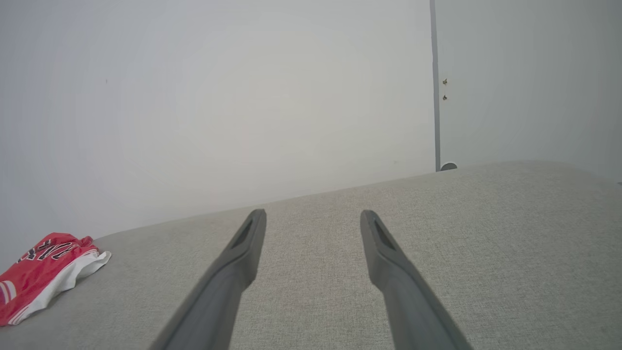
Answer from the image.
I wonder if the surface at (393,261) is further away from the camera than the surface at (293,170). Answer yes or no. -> no
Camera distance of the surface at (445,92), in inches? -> roughly 23 in
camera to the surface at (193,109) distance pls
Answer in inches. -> roughly 23 in
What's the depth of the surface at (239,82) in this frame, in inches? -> roughly 22 in
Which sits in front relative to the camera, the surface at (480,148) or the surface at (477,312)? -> the surface at (477,312)
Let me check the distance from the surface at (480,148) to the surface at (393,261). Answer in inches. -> roughly 28 in
